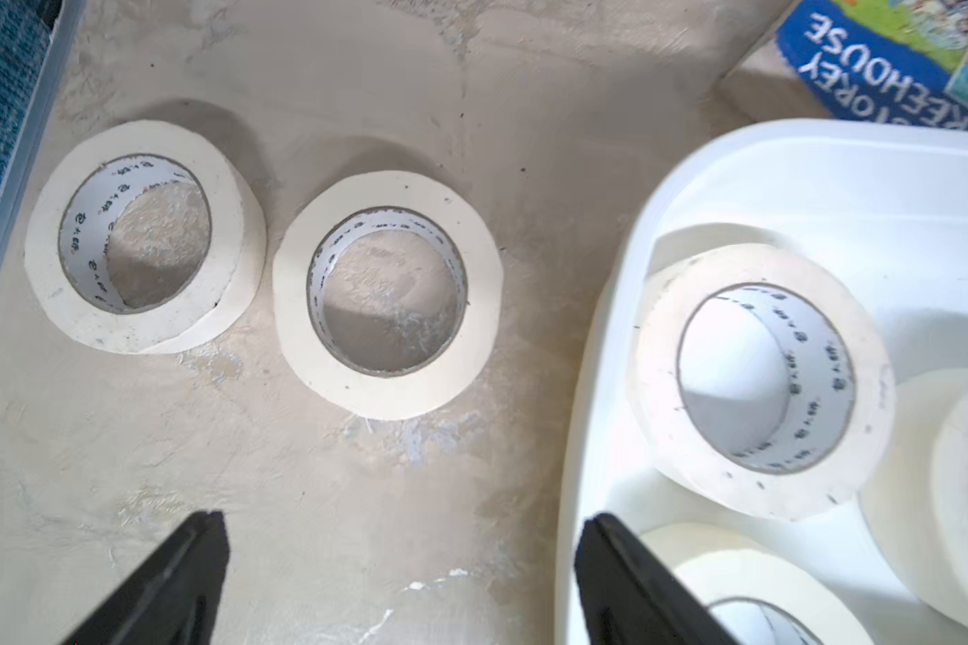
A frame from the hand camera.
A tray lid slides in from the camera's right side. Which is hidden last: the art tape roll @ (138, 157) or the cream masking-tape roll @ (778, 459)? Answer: the art tape roll
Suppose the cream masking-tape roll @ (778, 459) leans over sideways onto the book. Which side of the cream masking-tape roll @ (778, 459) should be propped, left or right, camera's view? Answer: right
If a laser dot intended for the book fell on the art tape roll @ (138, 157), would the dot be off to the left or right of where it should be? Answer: left
